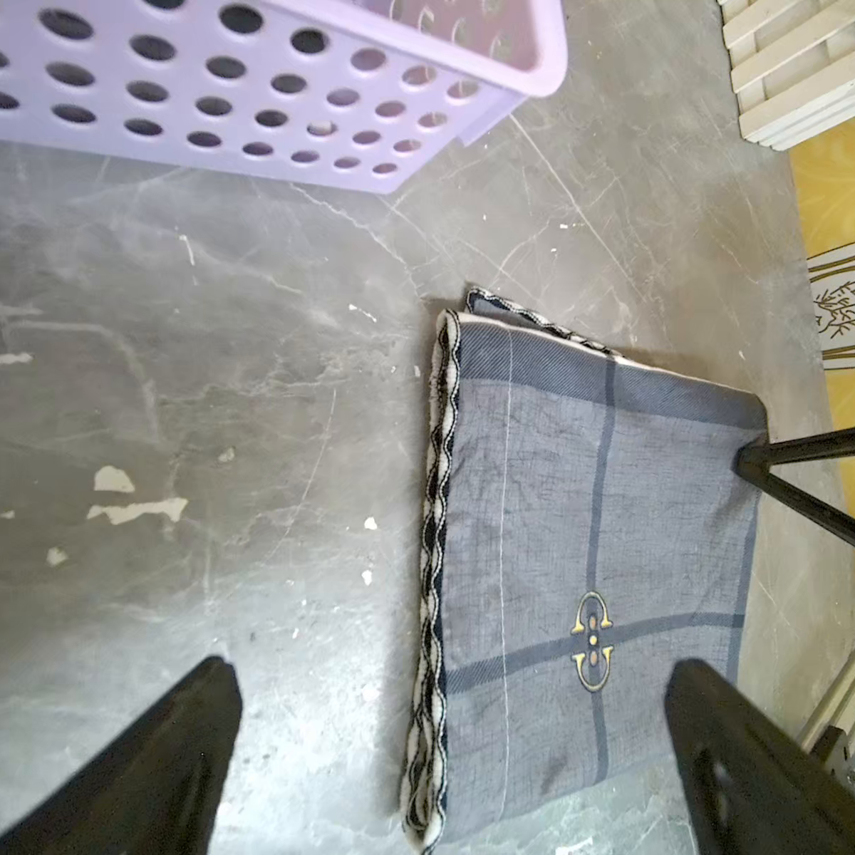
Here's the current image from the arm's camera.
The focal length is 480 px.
Counting only the direction the gripper points, the basket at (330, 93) is ahead of the jaw tips by 8.5 cm.
With respect to the gripper tips, the lateral displacement of the cloth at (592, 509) is 7.3 cm to the right.
The left-right offset of the basket with respect to the end effector is 3.0 cm to the left.
In the gripper's forward direction, the gap from the tips to the cloth measures 13.3 cm.
